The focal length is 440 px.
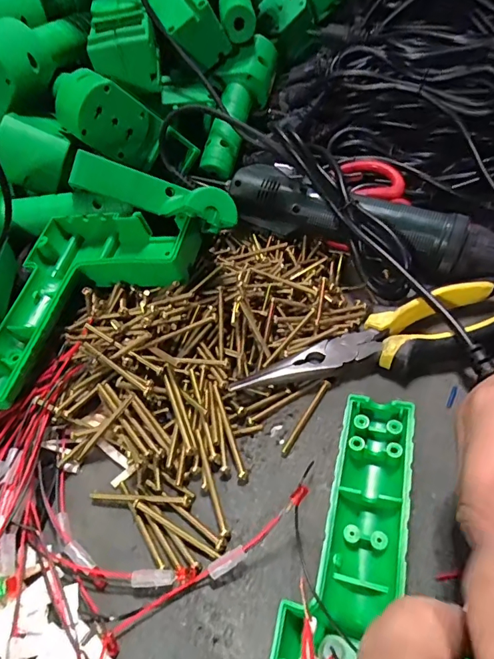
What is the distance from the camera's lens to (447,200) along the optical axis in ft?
1.270

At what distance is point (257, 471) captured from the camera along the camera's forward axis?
9.41 inches

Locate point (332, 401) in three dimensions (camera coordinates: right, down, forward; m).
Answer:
(0.051, 0.043, 0.267)

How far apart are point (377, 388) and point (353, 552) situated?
0.104m

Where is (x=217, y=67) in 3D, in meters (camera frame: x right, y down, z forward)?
(-0.029, -0.259, 0.440)

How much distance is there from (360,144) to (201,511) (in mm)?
370

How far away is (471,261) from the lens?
0.326 meters

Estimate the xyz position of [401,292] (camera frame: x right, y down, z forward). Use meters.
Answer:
(0.107, -0.026, 0.309)

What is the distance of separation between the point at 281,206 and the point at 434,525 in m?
0.248

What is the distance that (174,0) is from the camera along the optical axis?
1.349 feet

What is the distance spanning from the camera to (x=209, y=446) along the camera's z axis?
0.241 meters

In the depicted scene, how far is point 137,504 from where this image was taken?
229 millimetres

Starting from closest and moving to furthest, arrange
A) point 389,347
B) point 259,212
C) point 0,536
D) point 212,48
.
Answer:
point 0,536 → point 389,347 → point 259,212 → point 212,48

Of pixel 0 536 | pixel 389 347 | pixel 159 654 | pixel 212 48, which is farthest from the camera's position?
pixel 212 48

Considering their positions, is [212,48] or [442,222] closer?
[442,222]

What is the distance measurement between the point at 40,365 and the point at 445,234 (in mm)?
297

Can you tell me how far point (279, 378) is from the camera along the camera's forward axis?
26.6cm

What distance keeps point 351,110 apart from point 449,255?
0.703 ft

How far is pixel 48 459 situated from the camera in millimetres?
259

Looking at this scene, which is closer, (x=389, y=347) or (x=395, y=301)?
(x=389, y=347)

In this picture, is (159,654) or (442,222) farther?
(442,222)

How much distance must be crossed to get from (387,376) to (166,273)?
154 millimetres

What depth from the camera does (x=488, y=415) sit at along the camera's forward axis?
0.509 ft
